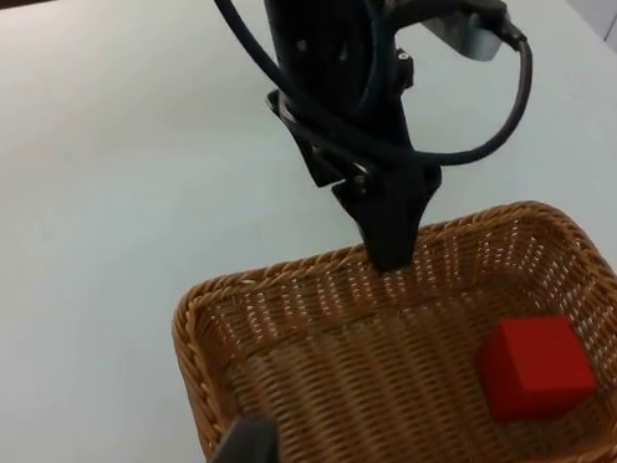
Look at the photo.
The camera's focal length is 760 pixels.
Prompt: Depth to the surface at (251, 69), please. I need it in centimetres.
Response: About 70.6 cm

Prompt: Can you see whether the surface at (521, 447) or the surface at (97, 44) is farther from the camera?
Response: The surface at (97, 44)

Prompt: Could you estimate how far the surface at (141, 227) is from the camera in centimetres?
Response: About 58.3 cm

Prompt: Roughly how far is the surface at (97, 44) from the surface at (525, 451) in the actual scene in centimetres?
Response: About 50.5 cm

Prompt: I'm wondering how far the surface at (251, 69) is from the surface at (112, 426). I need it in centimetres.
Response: About 36.1 cm

